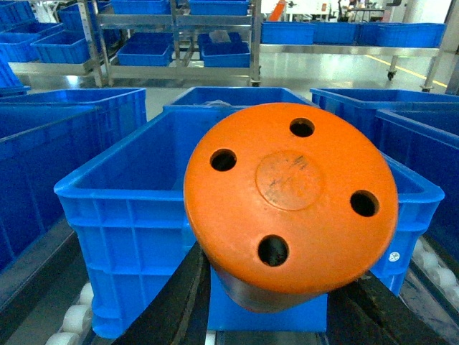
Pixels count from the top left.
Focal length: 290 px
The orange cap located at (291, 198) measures 4.6 centimetres across.
